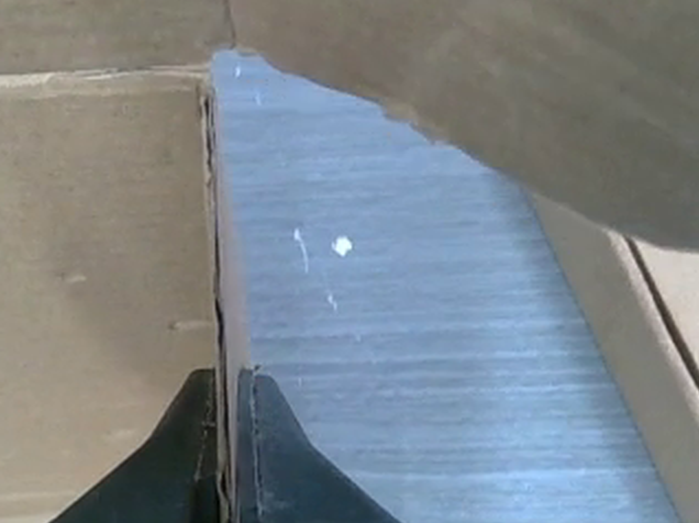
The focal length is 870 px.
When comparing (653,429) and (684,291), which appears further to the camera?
(653,429)

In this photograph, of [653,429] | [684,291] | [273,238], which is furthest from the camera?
[273,238]

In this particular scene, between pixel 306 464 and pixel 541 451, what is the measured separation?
0.853 feet

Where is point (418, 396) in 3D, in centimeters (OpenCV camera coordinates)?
(2.7, 5.4, 34.7)

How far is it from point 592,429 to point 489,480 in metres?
0.045

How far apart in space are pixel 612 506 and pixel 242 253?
0.175 metres

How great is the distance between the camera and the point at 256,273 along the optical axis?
0.362 metres

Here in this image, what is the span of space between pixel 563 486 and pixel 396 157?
15.0 centimetres

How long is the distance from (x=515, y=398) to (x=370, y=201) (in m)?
0.101

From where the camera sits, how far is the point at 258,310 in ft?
1.172

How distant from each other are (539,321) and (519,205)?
0.166ft

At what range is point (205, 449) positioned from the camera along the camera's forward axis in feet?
0.337

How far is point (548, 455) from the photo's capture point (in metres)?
0.341

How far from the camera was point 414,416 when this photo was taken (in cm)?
34.5

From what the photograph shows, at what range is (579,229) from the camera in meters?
0.329

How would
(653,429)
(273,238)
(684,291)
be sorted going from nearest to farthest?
(684,291), (653,429), (273,238)

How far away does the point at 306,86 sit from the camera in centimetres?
38.9

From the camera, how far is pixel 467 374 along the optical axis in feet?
1.150

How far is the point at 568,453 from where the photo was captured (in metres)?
0.342

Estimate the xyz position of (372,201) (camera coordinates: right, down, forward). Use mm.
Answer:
(9, -26, 373)

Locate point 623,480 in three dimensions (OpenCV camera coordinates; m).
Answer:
(0.102, 0.083, 0.339)

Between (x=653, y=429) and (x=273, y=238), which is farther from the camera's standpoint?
(x=273, y=238)
